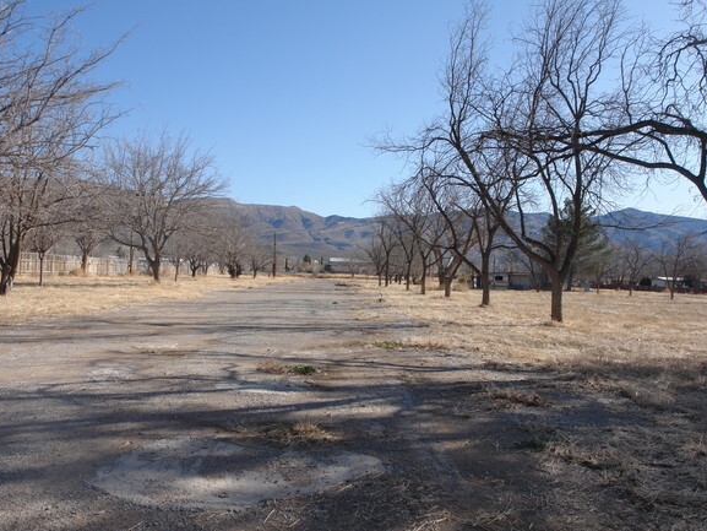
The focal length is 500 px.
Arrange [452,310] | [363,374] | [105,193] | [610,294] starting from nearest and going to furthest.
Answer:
1. [363,374]
2. [105,193]
3. [452,310]
4. [610,294]

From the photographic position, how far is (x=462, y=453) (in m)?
3.79

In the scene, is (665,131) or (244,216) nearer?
(665,131)

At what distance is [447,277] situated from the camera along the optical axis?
3310cm

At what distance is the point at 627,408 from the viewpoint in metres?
5.18

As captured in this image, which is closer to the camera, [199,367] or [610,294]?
[199,367]

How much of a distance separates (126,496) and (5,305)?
594 inches

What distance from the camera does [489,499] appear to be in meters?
3.00

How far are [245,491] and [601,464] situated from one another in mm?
2447

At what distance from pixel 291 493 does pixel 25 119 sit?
872 centimetres

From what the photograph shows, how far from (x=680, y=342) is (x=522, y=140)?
632 cm

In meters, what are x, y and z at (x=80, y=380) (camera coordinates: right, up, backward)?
(-3.13, -1.32, -5.74)

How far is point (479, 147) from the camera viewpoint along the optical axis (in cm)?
1116

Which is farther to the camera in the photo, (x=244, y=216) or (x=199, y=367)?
(x=244, y=216)

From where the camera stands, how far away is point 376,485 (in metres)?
3.15

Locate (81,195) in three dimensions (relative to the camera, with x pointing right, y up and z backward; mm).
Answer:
(-6292, 1615, -11611)

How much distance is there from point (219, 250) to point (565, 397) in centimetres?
5410

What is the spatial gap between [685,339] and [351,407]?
11.5m

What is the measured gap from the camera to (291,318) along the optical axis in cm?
1521

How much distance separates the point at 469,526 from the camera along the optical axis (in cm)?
268

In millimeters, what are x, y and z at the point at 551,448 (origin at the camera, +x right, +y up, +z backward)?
(1514, -1392, -3849)

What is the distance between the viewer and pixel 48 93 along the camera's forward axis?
8446 millimetres

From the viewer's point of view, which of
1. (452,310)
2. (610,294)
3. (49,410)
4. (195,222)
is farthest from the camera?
(610,294)
